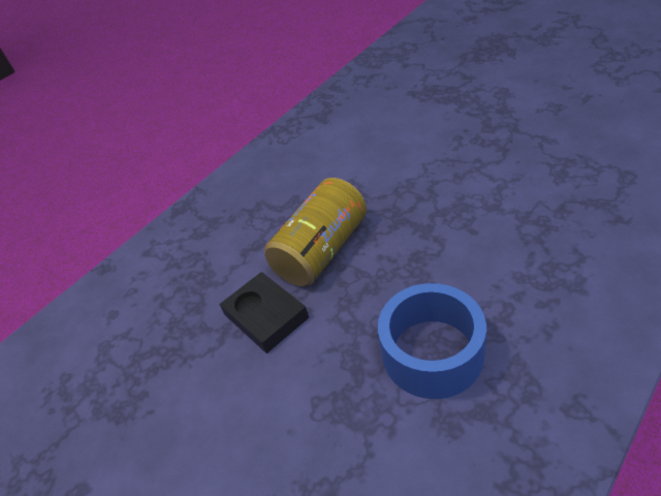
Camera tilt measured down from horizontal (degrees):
45°
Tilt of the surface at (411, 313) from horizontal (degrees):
90°
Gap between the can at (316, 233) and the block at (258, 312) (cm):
1 cm
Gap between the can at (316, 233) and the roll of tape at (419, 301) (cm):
10 cm
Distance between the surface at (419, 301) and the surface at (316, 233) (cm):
13 cm
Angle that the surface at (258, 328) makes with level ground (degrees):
0°
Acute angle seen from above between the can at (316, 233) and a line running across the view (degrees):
57°
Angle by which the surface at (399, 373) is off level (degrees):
90°
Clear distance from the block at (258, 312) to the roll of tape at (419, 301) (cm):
9 cm
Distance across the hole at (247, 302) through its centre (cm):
3 cm
